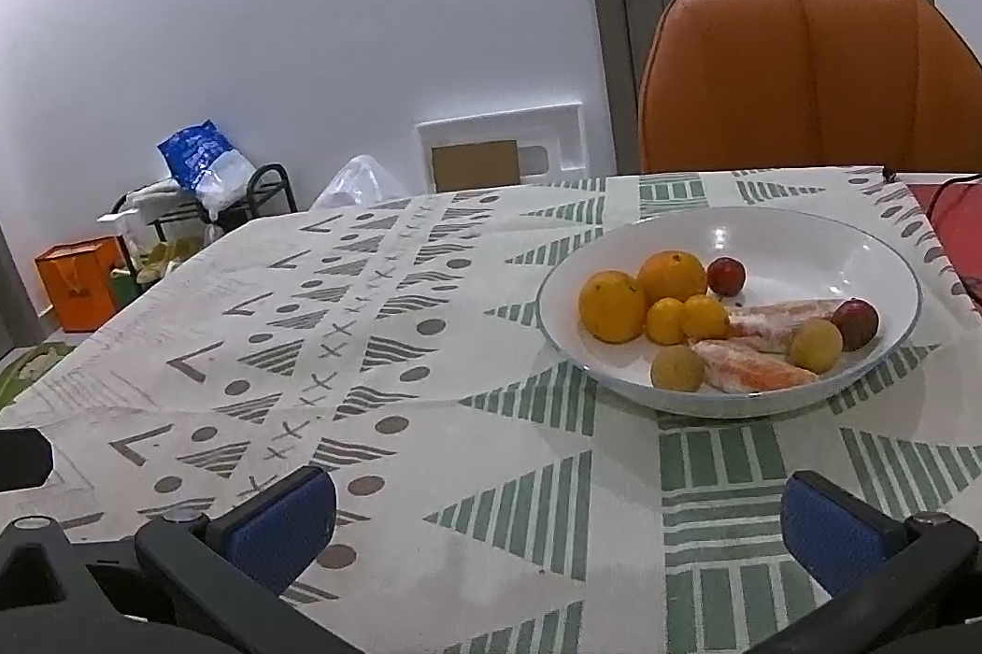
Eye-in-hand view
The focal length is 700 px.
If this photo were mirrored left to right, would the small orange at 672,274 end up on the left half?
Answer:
Yes
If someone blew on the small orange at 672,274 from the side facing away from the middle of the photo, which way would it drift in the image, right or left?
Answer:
Left
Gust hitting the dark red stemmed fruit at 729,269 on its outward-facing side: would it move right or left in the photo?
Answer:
Left
